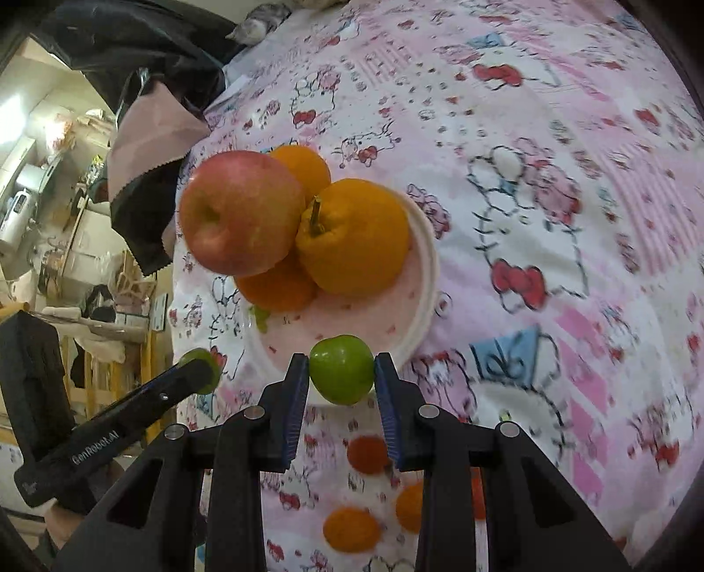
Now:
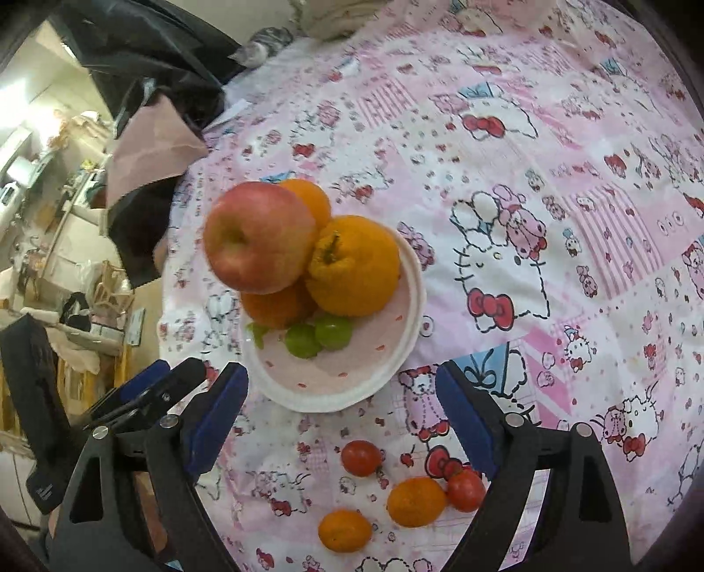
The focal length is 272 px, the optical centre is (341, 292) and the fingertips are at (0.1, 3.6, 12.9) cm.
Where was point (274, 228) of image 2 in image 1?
[248, 200]
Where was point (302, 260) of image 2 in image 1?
[288, 233]
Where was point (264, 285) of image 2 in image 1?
[247, 264]
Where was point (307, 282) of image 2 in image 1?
[301, 258]
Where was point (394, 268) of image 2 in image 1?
[402, 237]
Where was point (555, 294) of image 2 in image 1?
[592, 267]
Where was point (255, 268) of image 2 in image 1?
[228, 245]
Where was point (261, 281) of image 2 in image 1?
[241, 260]
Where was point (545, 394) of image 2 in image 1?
[580, 390]
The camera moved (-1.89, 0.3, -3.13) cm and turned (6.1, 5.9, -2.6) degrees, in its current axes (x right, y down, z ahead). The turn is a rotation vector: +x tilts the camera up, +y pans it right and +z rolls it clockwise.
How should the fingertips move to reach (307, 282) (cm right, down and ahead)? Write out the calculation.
In image 1: (301, 258)
Lens distortion: small
Corrected for the turn = (301, 258) rotated by (-6.1, -5.9, 2.6) degrees = (273, 284)
Parallax in x = 273 - 307 = -34 px
Pixels from centre = 273 - 341 = -68 px
Depth = (focal length * move right - pixels from centre * move ahead) / parallax = (272 * (-1.89) - (-68) * (-3.13)) / (-34) = (-514.08 - 212.84) / (-34) = -726.92 / (-34) = 21.4 cm
Right of the camera = (x - centre x) * depth / focal length = (307 - 341) * 21.4 / 272 = -2.7 cm
Down from the camera = (y - centre y) * depth / focal length = (282 - 292) * 21.4 / 272 = -0.8 cm
From the fingertips = (right, down, depth) - fingertips = (-2.7, -0.8, 21.4) - (0.1, 3.6, 12.9) = (-2.8, -4.4, 8.5) cm
Between the fingers? no
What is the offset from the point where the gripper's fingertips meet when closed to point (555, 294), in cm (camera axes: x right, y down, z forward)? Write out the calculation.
In image 1: (592, 267)
Lens distortion: too large to triangulate
Depth: about 17.2 cm
Right of the camera: about 17.6 cm
Down from the camera: about 0.1 cm
From the fingertips = (right, down, depth) - fingertips = (17.6, 0.1, 17.2) - (0.1, 3.6, 12.9) = (17.5, -3.5, 4.3) cm
Between the fingers? no
